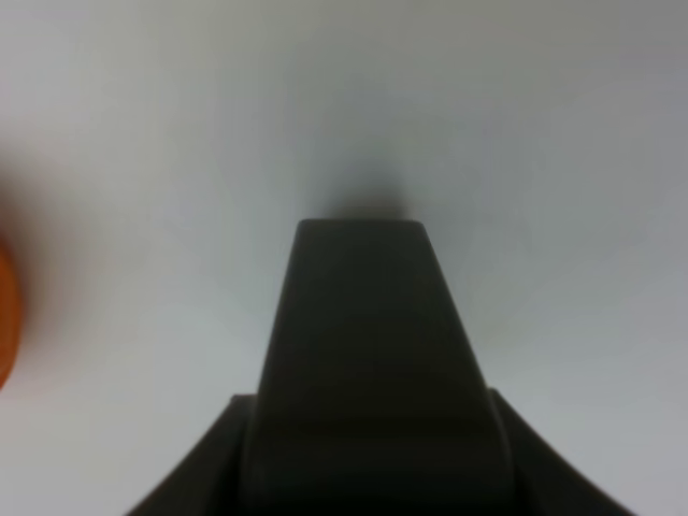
Operator: Quick sanity check: the point at (584, 209) more than 300 millimeters out from the camera? True or false?
Robot: false
Operator: How far would I have to move to get from the point at (310, 123) to the point at (584, 209) in a straight line?
Robot: They're about 86 millimeters apart.
Operator: For this image, determine the depth of the point at (495, 309).
Robot: 205 millimeters from the camera.
Operator: Which one is deeper in the image, the point at (185, 404) or the point at (570, 42)?
Robot: The point at (185, 404).
Operator: What's the range from the camera to the point at (310, 123)?
Robot: The camera is 178 millimeters from the point at (310, 123).
Operator: Find the distance between the point at (526, 108) and the point at (570, 42).
Robot: Somewhere around 20 millimeters.
Operator: Find the depth of the point at (205, 238).
Robot: I'd estimate 187 millimeters.
